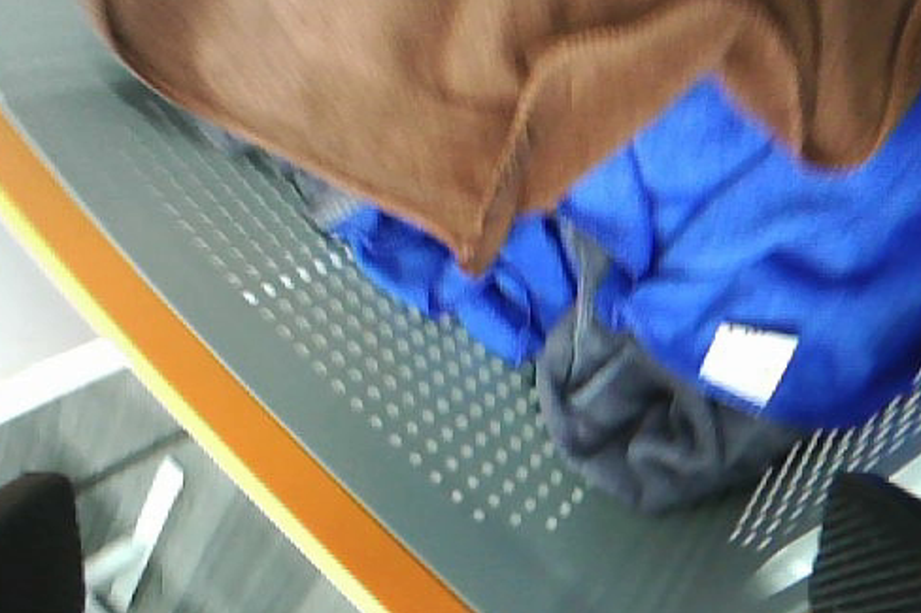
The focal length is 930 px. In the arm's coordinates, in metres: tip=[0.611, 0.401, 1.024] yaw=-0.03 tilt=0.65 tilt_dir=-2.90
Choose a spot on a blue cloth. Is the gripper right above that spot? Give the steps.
Blue cloth: at (795, 244)
Where the gripper would land: (877, 115)
Offset right in the picture ≈ -0.013 m
Offset up in the picture ≈ -0.044 m
Picture right, in the arm's axes = (cos(yaw), sin(yaw)) = (cos(-0.03), sin(-0.03)) = (1.000, -0.030)
Picture up, in the arm's axes = (-sin(yaw), cos(yaw)) = (0.030, 1.000)
Move = offset right * picture right + offset up * picture up = -0.013 * (1.000, -0.030) + (-0.044) * (0.030, 1.000) = (-0.014, -0.044) m
New position = tip + move = (0.611, 0.401) + (-0.014, -0.044) = (0.597, 0.357) m
Length of the move = sqrt((-0.014)^2 + (-0.044)^2) = 0.046 m
Lined up (within 0.02 m)? 0.046 >= 0.02, so no
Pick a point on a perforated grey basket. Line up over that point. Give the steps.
Perforated grey basket: at (416, 432)
Where the gripper would land: (877, 115)
Offset right in the picture ≈ -0.116 m
Offset up in the picture ≈ -0.131 m
Picture right, in the arm's axes = (cos(yaw), sin(yaw)) = (cos(-0.03), sin(-0.03)) = (1.000, -0.030)
Picture up, in the arm's axes = (-sin(yaw), cos(yaw)) = (0.030, 1.000)
Move = offset right * picture right + offset up * picture up = -0.116 * (1.000, -0.030) + (-0.131) * (0.030, 1.000) = (-0.120, -0.128) m
New position = tip + move = (0.611, 0.401) + (-0.120, -0.128) = (0.491, 0.273) m
Length of the move = sqrt((-0.120)^2 + (-0.128)^2) = 0.175 m
Lined up before moving (within 0.02 m)? 0.175 >= 0.02, so no
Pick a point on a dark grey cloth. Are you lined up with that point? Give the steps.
Dark grey cloth: at (644, 432)
Where the gripper would land: (877, 115)
Offset right in the picture ≈ -0.047 m
Offset up in the picture ≈ -0.128 m
Picture right, in the arm's axes = (cos(yaw), sin(yaw)) = (cos(-0.03), sin(-0.03)) = (1.000, -0.030)
Picture up, in the arm's axes = (-sin(yaw), cos(yaw)) = (0.030, 1.000)
Move = offset right * picture right + offset up * picture up = -0.047 * (1.000, -0.030) + (-0.128) * (0.030, 1.000) = (-0.051, -0.127) m
New position = tip + move = (0.611, 0.401) + (-0.051, -0.127) = (0.560, 0.274) m
Length of the move = sqrt((-0.051)^2 + (-0.127)^2) = 0.137 m
Lined up (within 0.02 m)? 0.137 >= 0.02, so no
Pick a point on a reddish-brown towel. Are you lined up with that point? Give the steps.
Reddish-brown towel: at (416, 55)
Where the gripper would land: (877, 115)
Offset right in the picture ≈ -0.143 m
Offset up in the picture ≈ -0.001 m
Picture right, in the arm's axes = (cos(yaw), sin(yaw)) = (cos(-0.03), sin(-0.03)) = (1.000, -0.030)
Picture up, in the arm's axes = (-sin(yaw), cos(yaw)) = (0.030, 1.000)
Move = offset right * picture right + offset up * picture up = -0.143 * (1.000, -0.030) + (-0.001) * (0.030, 1.000) = (-0.143, 0.003) m
New position = tip + move = (0.611, 0.401) + (-0.143, 0.003) = (0.468, 0.404) m
Length of the move = sqrt((-0.143)^2 + 0.003^2) = 0.143 m
Lined up (within 0.02 m)? 0.143 >= 0.02, so no
